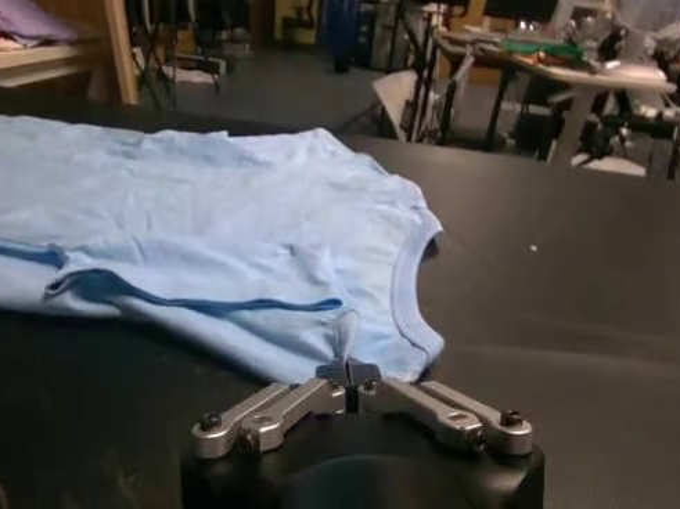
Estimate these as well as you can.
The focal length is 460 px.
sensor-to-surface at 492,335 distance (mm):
287
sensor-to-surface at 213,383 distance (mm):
230
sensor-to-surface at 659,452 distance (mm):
224
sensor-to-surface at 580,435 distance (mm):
228
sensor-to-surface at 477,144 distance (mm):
3329
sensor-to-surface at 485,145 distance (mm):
3267
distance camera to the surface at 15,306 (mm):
258
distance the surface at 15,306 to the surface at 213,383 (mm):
134
